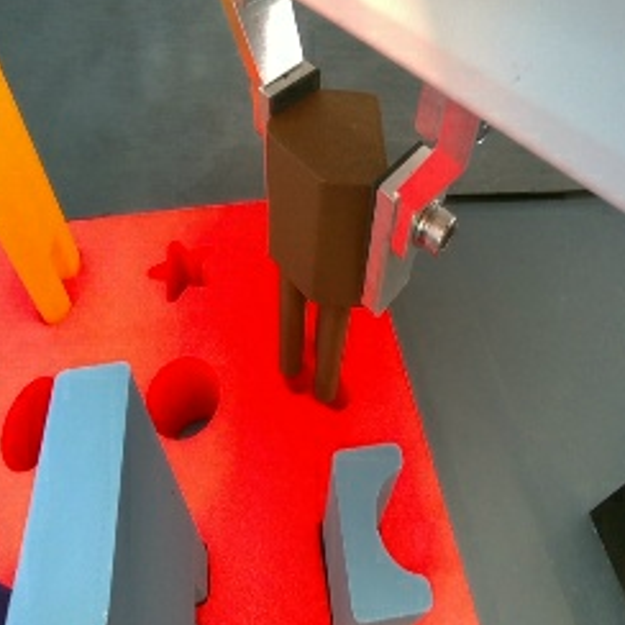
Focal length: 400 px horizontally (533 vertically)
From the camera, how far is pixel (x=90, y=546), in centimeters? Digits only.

6.7

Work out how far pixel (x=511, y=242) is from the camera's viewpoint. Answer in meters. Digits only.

0.338

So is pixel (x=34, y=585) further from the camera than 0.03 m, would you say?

yes

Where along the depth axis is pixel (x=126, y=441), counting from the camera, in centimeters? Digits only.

7.9

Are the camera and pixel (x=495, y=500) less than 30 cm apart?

yes

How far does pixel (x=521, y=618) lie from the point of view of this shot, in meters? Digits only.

0.200

